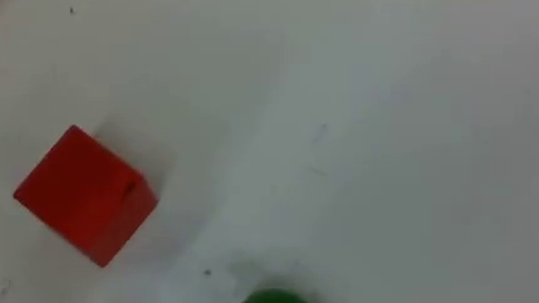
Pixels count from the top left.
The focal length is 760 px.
The span of the red block from edge to edge is 63 millimeters.
